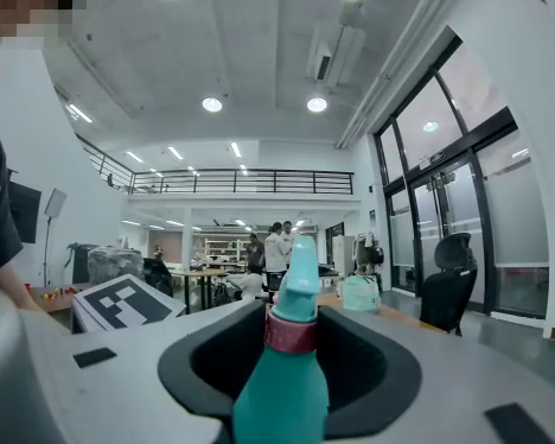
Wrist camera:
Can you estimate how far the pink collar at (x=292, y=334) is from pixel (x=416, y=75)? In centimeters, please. 410.6cm
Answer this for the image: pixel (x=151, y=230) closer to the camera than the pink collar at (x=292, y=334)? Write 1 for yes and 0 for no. 0
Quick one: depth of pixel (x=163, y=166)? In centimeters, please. 547.1cm
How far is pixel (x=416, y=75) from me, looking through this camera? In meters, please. 2.059m
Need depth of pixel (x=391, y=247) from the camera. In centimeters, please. 369.8cm
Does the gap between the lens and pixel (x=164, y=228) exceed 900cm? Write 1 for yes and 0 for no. 0
